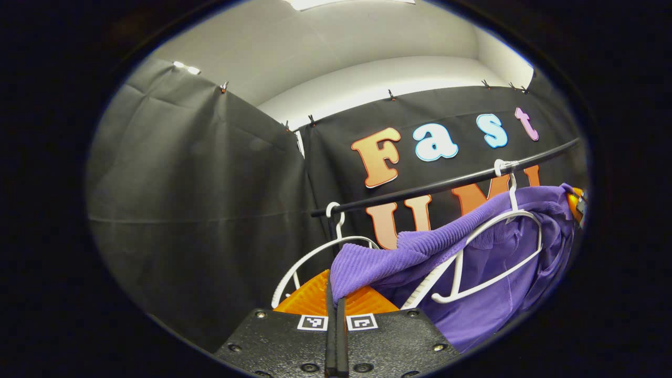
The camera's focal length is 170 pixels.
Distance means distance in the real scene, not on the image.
Between pixel column 329, row 117 and pixel column 268, row 243, how far is it? Roughly is fine. Approx. 33 in.
How far is it from pixel column 375, row 218 over to pixel column 210, row 267? Roughly is fine. Approx. 29 in.
how much deeper in the frame is pixel column 329, row 117 than pixel column 301, row 198
Roughly is fine. Approx. 6 in.
Which is at less depth: pixel column 268, row 243 or pixel column 375, row 218? Pixel column 268, row 243.
How far would I have to move to get from pixel column 386, row 234 to pixel column 291, row 84 in a straight line? Roughly is fine. Approx. 83 in.
Next: depth of pixel column 291, row 84 minus depth of pixel column 210, row 267. Roughly is fine. Approx. 53 in.
